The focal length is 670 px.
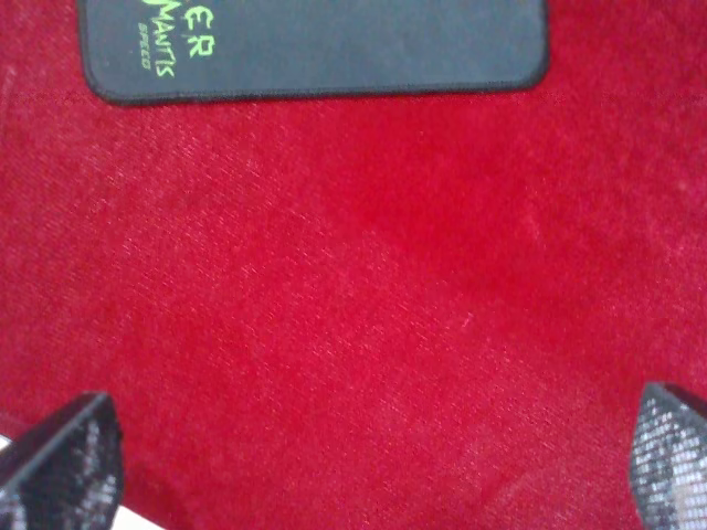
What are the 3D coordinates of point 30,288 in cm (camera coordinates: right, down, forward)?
(-17.1, 1.2, 35.7)

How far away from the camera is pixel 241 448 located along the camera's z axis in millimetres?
367

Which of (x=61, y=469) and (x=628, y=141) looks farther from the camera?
(x=628, y=141)

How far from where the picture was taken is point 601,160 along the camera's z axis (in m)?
0.38

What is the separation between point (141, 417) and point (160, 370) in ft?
0.09

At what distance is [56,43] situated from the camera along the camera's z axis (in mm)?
356

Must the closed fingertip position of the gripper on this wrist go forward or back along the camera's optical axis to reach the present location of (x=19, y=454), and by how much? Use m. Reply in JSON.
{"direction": "back", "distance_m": 0.023}

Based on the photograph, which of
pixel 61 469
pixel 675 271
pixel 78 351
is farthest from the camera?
pixel 675 271

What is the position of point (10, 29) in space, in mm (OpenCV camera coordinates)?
(-180, -123, 354)

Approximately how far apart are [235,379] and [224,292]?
48 millimetres

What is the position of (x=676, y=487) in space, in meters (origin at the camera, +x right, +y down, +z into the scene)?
(0.055, 0.038, 0.117)

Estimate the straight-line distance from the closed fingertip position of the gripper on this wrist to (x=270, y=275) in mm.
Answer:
253

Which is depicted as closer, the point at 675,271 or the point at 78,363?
the point at 78,363

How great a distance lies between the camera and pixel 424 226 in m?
0.37

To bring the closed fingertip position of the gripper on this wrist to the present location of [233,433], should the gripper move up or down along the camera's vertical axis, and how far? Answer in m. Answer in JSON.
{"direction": "down", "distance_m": 0.061}

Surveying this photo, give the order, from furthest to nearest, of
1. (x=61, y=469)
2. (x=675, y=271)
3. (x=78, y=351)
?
(x=675, y=271) → (x=78, y=351) → (x=61, y=469)

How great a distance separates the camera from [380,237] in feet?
1.22

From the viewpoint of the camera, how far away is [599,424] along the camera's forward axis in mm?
383

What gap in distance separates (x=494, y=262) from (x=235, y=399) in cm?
16.1

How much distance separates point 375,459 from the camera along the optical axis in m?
0.37

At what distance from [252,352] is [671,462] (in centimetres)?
27.2

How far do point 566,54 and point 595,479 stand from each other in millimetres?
239

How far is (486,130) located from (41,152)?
0.783 feet

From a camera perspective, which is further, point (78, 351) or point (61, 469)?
point (78, 351)

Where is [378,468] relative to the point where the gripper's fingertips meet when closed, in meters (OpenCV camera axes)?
(0.010, 0.082, 0.253)

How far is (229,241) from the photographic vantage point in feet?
1.20

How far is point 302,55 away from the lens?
36.3 centimetres
